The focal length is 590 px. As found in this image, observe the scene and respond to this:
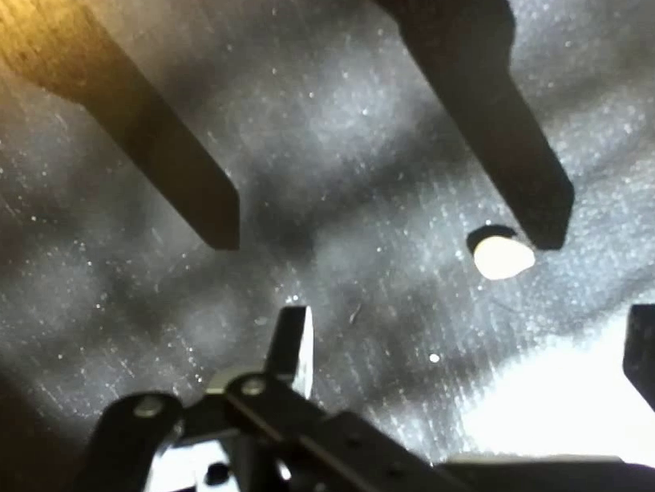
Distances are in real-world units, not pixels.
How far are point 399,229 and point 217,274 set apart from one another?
0.178 ft

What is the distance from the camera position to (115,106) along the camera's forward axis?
6.10 inches

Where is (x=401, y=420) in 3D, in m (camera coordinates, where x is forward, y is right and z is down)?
(0.191, 0.024, 0.057)

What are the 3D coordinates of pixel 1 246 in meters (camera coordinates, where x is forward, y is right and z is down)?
(0.172, -0.092, 0.000)

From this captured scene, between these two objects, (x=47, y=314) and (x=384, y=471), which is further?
(x=47, y=314)

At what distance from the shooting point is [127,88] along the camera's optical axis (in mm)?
153

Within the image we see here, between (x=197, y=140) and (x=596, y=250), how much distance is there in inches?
4.52

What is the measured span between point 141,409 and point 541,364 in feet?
0.410

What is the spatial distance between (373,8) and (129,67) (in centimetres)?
6.2

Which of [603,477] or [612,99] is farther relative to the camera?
[612,99]

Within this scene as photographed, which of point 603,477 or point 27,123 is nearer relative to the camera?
point 603,477

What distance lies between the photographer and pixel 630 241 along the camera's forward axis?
0.163 meters

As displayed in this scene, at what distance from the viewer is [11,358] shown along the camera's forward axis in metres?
0.187

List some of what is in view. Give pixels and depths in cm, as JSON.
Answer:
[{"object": "black tablecloth", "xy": [357, 204], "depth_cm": 16.2}]

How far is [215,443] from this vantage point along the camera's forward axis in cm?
11.2

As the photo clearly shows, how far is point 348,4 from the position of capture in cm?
14.3

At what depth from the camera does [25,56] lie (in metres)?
0.151

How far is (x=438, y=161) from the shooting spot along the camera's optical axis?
6.18 inches
